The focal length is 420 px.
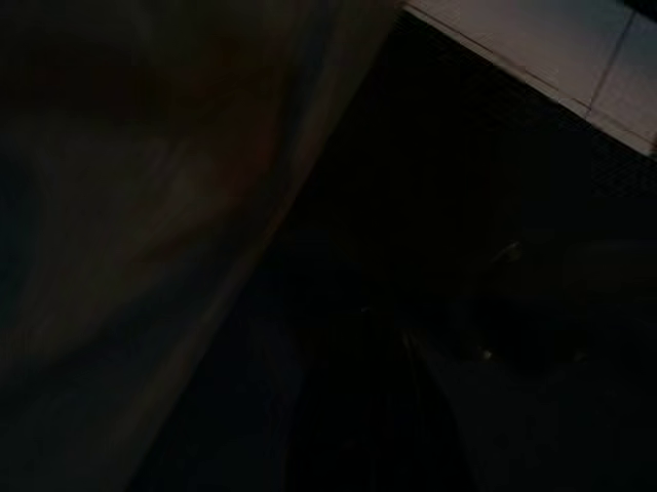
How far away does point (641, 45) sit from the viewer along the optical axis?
2.508 ft

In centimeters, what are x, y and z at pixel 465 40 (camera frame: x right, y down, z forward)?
(23.6, -36.3, 73.8)

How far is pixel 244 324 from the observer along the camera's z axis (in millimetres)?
638

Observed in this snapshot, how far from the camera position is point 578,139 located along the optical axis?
0.730 metres

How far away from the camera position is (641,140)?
0.739 metres

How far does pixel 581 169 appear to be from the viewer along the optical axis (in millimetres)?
723

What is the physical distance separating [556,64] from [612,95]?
0.378 ft

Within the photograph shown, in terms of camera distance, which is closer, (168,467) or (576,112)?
(168,467)

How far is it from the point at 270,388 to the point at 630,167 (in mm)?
718

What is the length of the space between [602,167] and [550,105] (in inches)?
5.56

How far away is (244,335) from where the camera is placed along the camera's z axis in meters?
0.636

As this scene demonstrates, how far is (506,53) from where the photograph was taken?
737 millimetres

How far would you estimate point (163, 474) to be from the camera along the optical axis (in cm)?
59.0

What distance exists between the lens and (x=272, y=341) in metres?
0.641

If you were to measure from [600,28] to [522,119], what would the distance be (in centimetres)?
24.8

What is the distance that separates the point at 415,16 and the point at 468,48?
0.364ft

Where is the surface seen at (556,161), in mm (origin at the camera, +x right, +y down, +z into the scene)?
(389, -145, 722)

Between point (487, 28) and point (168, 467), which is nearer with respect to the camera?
point (168, 467)

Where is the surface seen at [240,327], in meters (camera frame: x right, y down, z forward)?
(-0.141, 0.127, 0.637)

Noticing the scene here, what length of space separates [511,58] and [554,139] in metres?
0.163

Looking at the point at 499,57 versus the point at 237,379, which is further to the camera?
the point at 499,57
